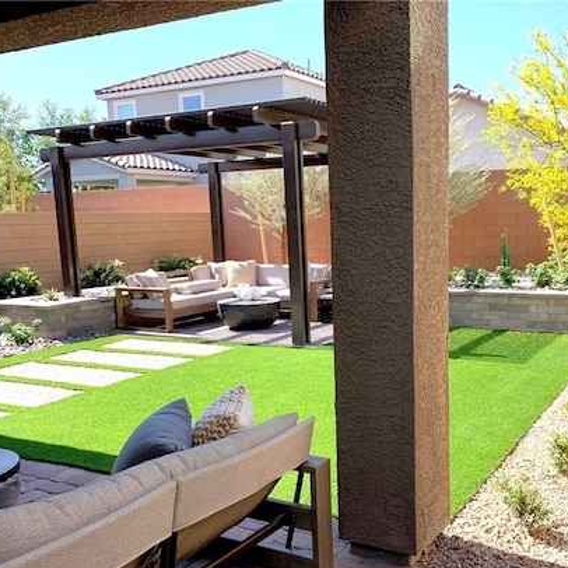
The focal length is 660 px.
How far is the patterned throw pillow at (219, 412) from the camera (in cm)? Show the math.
Endpoints: (192, 431), (253, 407)
Real span ≈ 30.5 cm
Apparent span = √((253 - 192)² + (431 - 407)²) = 66 px
Distance from the camera = focal length · real span / apparent span = 660 · 30.5 / 66 = 305.0 cm
